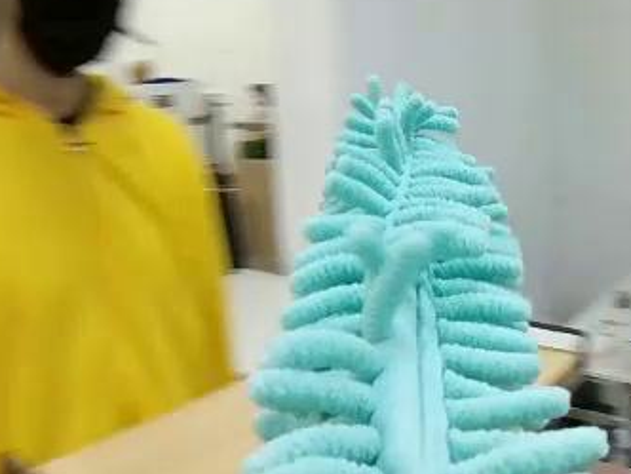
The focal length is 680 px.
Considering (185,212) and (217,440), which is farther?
(185,212)

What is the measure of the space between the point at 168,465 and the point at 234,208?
2.103m

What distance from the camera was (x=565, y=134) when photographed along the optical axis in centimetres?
323.8

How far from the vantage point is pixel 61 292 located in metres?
0.646

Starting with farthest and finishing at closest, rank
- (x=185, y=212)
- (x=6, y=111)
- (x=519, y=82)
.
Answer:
1. (x=519, y=82)
2. (x=185, y=212)
3. (x=6, y=111)

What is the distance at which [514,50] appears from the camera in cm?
286.9

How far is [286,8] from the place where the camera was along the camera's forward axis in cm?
201.4

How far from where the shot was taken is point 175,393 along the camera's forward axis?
0.754m

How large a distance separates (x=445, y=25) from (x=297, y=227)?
95.3 cm

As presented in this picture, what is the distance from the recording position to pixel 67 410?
65.0cm

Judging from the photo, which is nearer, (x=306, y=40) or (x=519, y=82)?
(x=306, y=40)

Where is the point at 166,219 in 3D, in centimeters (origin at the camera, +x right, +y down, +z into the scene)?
(-17.0, -2.0, 76.9)

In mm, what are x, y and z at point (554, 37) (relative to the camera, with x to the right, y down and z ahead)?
(1171, -1000, 3166)

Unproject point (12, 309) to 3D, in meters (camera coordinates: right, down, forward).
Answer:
(-0.290, 0.067, 0.611)

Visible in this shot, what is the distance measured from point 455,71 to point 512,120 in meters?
0.544

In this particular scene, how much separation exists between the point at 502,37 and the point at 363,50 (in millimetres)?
984

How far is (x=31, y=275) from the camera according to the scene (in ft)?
2.050

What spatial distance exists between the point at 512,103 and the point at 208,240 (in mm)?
2352

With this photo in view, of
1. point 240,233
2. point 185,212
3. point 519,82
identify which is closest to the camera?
point 185,212

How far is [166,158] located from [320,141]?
130.8cm

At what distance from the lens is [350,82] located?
204.8 centimetres

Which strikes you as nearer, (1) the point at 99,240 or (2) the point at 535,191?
(1) the point at 99,240

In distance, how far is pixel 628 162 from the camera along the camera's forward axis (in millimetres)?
3072
